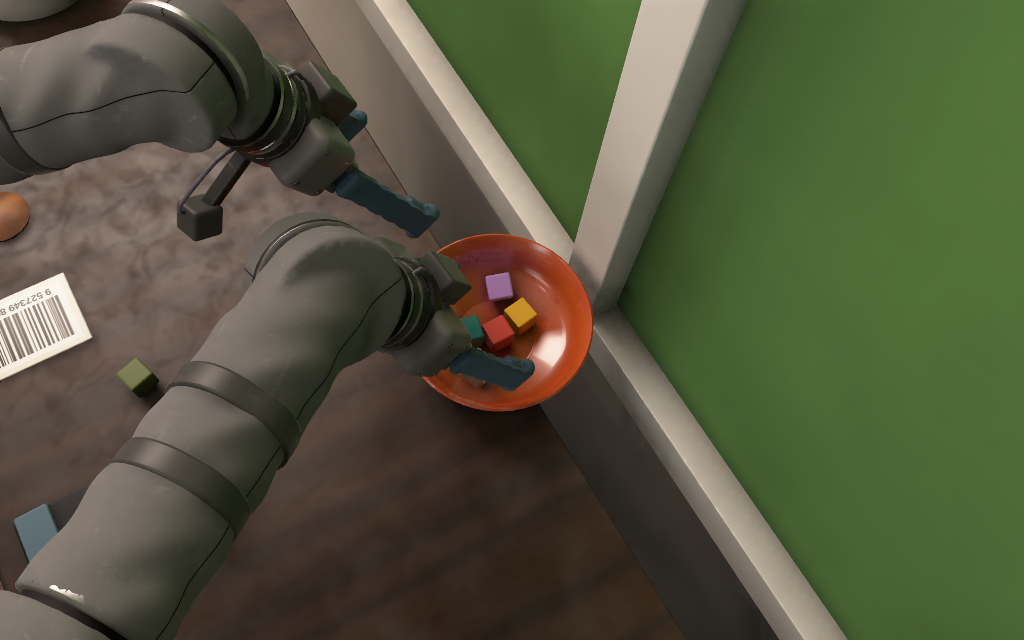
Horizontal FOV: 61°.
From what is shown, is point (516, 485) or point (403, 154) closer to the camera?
point (516, 485)

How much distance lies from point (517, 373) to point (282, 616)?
0.947 ft

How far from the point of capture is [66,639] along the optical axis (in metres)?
0.363

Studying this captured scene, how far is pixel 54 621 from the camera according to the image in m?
0.364

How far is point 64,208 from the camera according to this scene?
87.6 centimetres

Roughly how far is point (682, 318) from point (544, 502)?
0.688 ft

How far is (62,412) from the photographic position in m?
0.793

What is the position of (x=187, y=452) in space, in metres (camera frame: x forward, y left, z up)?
(0.421, 0.158, -0.064)

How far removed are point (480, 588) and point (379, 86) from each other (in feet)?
3.532

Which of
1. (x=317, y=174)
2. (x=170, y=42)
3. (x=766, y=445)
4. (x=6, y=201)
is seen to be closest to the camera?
(x=170, y=42)

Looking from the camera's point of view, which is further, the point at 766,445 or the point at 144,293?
the point at 144,293

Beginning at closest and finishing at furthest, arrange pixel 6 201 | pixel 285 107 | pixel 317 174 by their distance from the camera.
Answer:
pixel 285 107, pixel 317 174, pixel 6 201

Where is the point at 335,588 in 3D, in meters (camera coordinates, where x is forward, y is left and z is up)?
(0.748, 0.153, -0.232)

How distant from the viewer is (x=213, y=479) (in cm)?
41.9

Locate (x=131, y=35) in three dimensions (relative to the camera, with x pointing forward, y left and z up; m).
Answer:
(0.469, 0.207, 0.154)

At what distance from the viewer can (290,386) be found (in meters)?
0.463

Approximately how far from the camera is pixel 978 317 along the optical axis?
1.523 ft

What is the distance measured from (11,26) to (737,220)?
833 mm

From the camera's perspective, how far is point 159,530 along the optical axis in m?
0.400

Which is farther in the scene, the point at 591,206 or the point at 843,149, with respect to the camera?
the point at 591,206

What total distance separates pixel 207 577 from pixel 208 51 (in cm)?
28.7

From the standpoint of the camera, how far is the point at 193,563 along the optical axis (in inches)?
16.18

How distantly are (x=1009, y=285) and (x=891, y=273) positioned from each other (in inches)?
3.11
